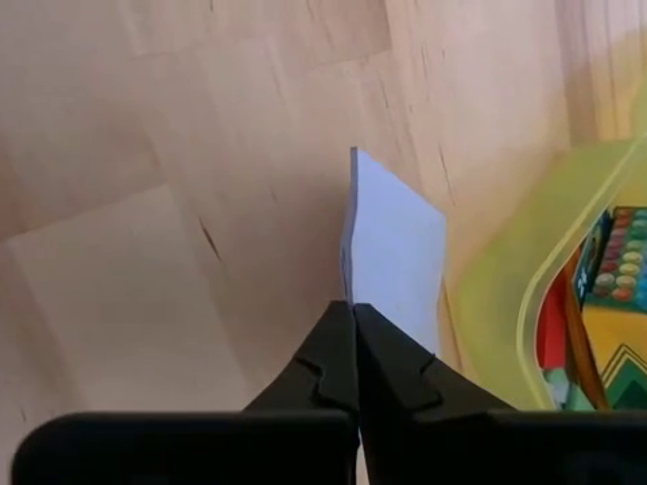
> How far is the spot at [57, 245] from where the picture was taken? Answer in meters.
It's 0.103 m away.
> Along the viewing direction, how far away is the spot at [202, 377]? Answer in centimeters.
Approximately 12.7 cm.
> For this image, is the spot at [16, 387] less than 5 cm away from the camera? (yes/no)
No.
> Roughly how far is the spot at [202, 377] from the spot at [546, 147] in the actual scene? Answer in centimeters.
I get 19.4 cm.
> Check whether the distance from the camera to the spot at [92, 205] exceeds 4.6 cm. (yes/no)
Yes.
